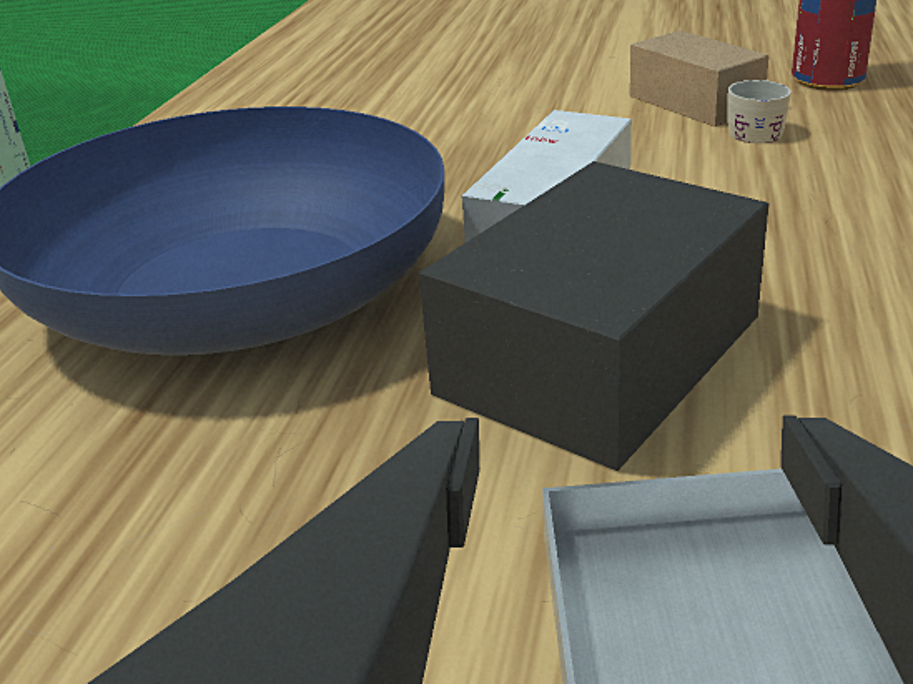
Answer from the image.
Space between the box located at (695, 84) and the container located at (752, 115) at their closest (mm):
6
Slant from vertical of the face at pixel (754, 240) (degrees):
0
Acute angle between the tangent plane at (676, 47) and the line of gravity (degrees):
89
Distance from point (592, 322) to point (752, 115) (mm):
322
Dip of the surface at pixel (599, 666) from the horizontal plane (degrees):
0
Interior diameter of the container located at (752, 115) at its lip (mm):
36
